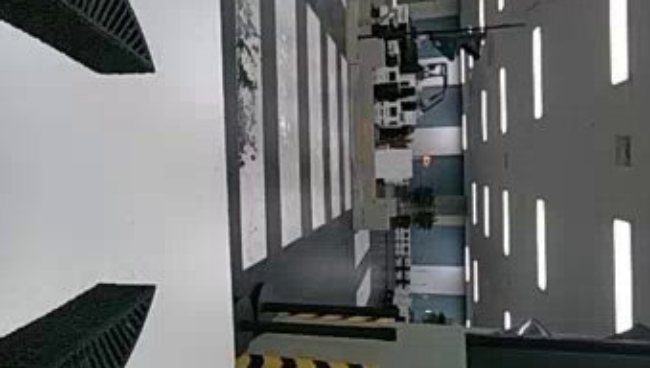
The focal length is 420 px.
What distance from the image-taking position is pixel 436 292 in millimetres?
12733

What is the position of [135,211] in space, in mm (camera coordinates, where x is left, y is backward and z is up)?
(190, -405, -28)

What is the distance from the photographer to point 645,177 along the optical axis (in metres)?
3.266

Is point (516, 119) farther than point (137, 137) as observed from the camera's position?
Yes

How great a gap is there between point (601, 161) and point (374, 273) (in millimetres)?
6013

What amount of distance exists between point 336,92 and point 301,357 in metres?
3.758

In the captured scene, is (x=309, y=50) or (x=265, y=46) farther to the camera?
(x=309, y=50)

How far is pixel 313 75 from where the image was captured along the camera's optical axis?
418.2 centimetres

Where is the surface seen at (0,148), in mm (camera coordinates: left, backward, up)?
(223, -271, 24)

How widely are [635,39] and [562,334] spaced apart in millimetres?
3483

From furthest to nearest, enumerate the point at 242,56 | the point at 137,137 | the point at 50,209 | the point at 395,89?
the point at 395,89
the point at 242,56
the point at 137,137
the point at 50,209

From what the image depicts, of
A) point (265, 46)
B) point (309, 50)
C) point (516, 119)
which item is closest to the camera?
point (265, 46)

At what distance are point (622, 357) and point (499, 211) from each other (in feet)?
26.008

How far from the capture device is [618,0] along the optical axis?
353.3 centimetres

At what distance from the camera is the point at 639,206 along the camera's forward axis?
11.019 feet

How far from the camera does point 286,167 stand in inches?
129.45

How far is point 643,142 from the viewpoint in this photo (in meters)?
3.296

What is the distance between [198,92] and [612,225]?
14.104ft

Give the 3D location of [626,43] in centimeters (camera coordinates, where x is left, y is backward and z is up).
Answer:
(-243.2, -347.1, 114.6)

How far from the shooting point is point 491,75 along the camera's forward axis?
902.3 cm

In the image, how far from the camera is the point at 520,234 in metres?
7.084

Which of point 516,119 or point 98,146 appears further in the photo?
point 516,119

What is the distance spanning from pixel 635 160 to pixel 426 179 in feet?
30.929
